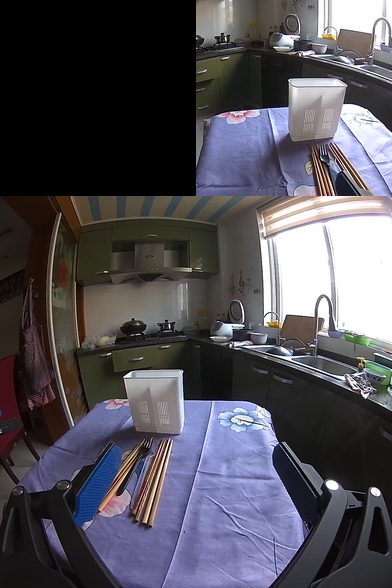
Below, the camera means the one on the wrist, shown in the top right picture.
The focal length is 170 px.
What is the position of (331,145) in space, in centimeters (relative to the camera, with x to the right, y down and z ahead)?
(10.2, 12.4, 43.0)

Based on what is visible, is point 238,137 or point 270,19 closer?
point 238,137

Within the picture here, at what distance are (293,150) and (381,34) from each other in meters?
1.479

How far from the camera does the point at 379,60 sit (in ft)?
4.473

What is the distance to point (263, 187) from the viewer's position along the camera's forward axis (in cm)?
29.3

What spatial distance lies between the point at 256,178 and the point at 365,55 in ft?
4.587

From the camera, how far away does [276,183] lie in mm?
305

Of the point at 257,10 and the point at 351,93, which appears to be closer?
the point at 351,93

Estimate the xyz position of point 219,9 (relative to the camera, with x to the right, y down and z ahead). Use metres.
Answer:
(-0.966, -1.298, 1.958)

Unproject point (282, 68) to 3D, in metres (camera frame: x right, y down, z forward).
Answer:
(-0.101, -0.273, 1.528)

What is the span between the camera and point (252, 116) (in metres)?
0.558

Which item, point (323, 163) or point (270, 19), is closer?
point (323, 163)

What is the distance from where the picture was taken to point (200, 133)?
1.568m

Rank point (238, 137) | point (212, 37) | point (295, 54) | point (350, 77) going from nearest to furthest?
point (238, 137)
point (350, 77)
point (295, 54)
point (212, 37)

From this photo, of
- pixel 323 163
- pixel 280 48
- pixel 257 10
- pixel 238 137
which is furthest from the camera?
pixel 257 10

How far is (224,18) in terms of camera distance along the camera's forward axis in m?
2.069

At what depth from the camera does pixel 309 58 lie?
1.261 metres

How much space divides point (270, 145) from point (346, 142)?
0.216 m

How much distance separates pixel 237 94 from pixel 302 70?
40.11 inches

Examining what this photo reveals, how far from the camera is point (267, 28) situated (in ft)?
7.433

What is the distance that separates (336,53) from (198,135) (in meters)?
1.633

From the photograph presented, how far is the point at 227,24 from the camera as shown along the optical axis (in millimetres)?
2126

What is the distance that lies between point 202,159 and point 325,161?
29.9 cm
